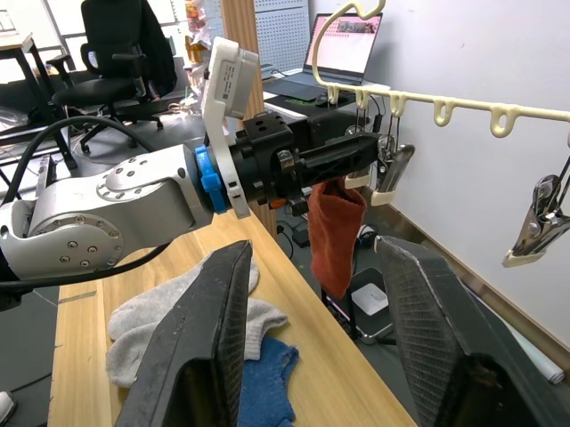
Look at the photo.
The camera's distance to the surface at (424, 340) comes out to 7cm.
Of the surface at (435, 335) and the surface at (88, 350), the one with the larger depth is the surface at (88, 350).
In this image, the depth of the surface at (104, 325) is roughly 40cm.
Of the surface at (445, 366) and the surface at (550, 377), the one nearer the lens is the surface at (445, 366).
